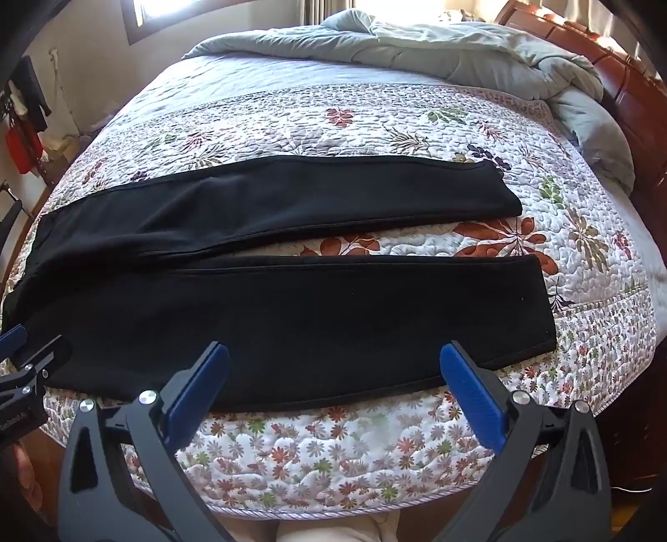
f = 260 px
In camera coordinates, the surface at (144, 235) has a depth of 241 millimetres.
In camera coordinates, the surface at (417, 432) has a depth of 171 millimetres.
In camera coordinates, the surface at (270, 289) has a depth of 226 millimetres.
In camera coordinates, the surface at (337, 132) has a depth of 371 millimetres.
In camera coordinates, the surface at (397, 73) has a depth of 601 millimetres.
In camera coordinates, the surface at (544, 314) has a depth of 209 millimetres.
